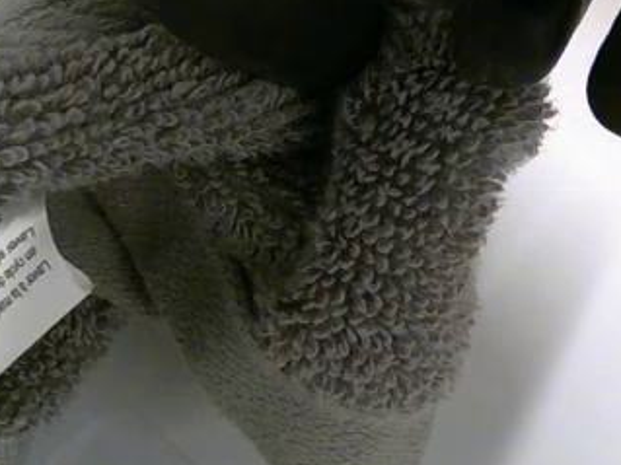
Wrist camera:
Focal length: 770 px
Query: Taking depth into account, what's the distance between pixel (551, 271) and pixel (606, 290)?
Result: approximately 3 centimeters
Query: Determine the distance from pixel (559, 179) to pixel (499, 251).
Result: approximately 7 centimeters
Query: Between pixel (553, 370) and pixel (547, 444), how far is it?
Result: approximately 3 centimeters
Query: For this image, determine the depth of pixel (553, 370).
Result: approximately 30 centimeters
Query: In terms of distance to the camera, which is greater: pixel (559, 179) or pixel (581, 368)?
Result: pixel (559, 179)
